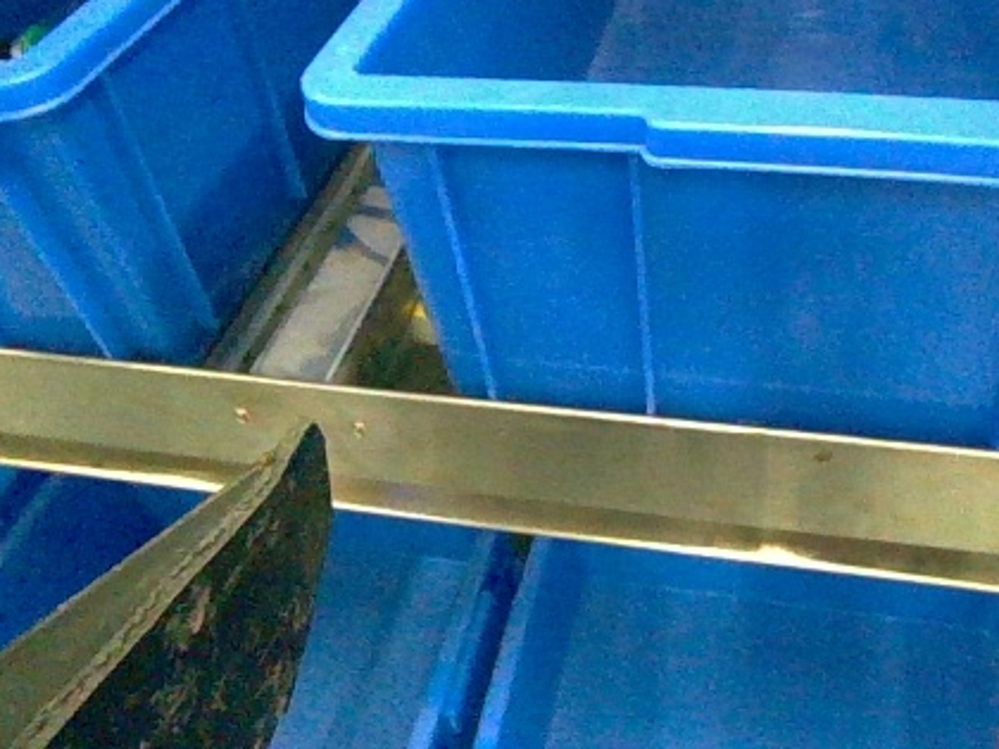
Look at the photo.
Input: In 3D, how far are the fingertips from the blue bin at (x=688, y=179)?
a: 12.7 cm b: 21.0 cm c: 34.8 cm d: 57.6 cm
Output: b
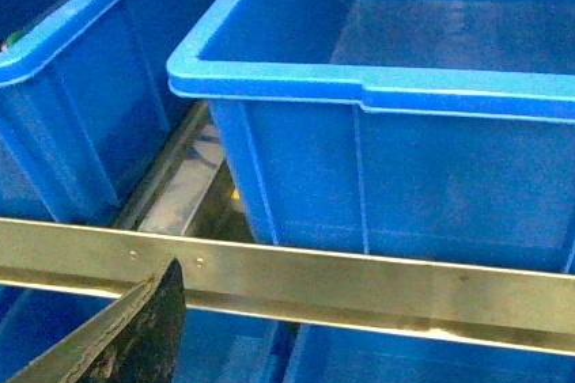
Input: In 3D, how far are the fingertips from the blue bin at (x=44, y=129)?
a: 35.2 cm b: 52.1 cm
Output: a
